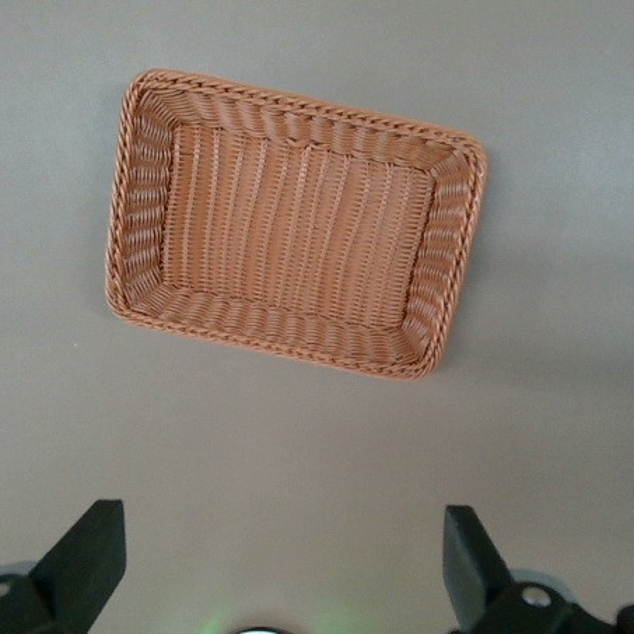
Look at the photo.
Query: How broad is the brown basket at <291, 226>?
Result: 9.5 inches
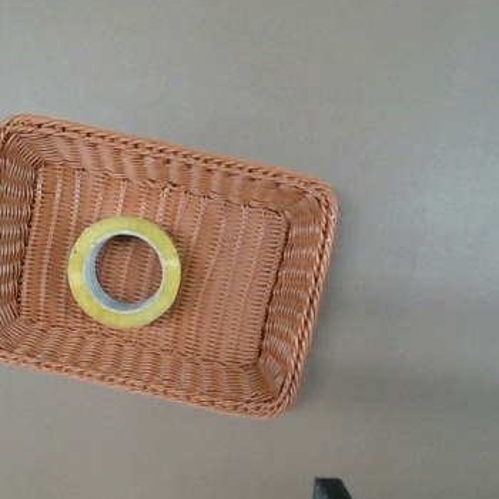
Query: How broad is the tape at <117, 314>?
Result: 4.4 inches
